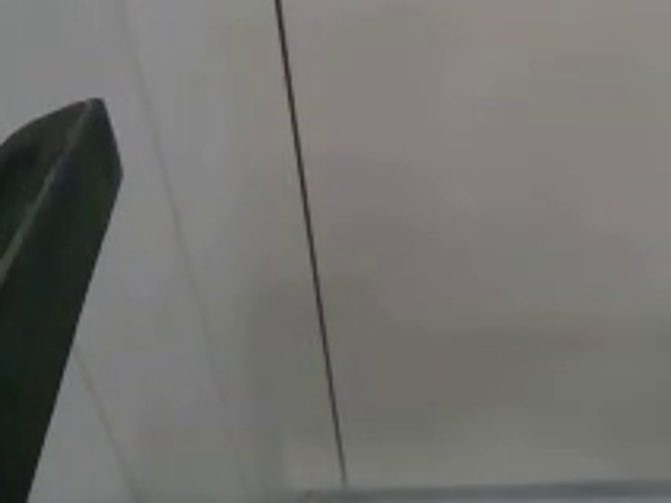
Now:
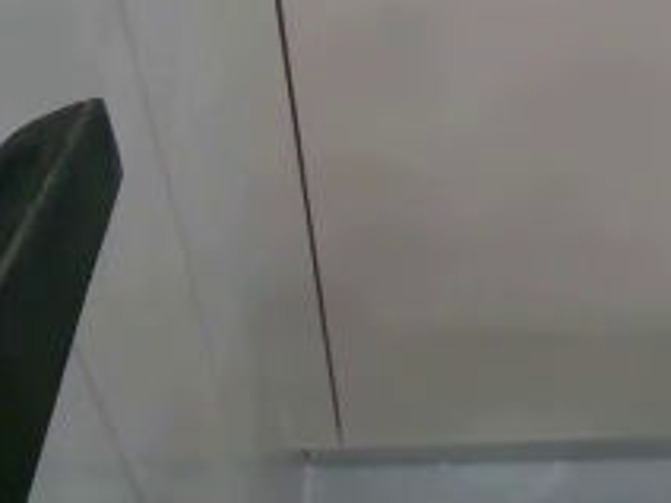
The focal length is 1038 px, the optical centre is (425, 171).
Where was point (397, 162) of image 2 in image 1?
[401, 231]
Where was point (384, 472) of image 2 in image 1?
out of view
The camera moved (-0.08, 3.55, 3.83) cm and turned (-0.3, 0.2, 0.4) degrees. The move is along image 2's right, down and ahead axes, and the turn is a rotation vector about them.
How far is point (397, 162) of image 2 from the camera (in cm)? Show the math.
Same point in image 1: (401, 231)
Lens distortion: small
With the camera's turn undone = (401, 231) rotated by (0.3, -0.2, -0.4) degrees = (398, 226)
Parallax in y = 226 - 162 = 64 px
Pixels from centre = 226 - 171 = 55 px
Depth = (focal length × move down - pixels from centre × move ahead) / parallax = (1038 × 3.55 - 55 × 3.83) / 64 = (3684.9 - 210.65) / 64 = 3474.25 / 64 = 54.3 cm
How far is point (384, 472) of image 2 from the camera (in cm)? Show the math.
Same point in image 1: out of view, so can't triangulate
Depth ≈ 75.4 cm
